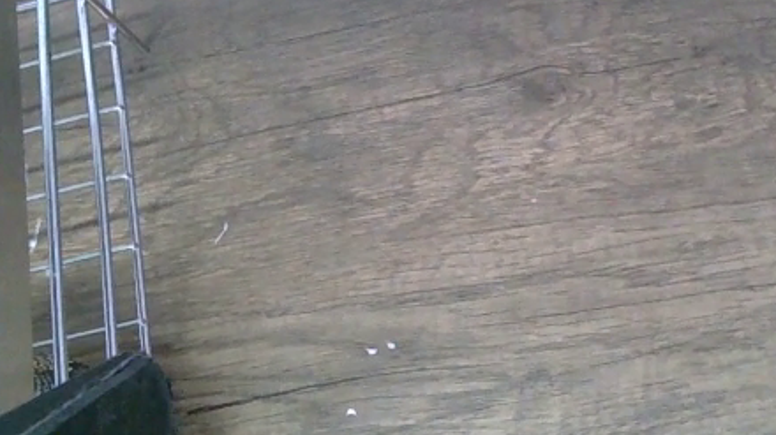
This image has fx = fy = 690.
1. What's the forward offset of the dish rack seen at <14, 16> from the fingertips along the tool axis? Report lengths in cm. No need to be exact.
Roughly 13 centimeters
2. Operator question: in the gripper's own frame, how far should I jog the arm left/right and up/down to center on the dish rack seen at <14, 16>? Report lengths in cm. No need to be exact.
Left 15 centimeters and up 2 centimeters
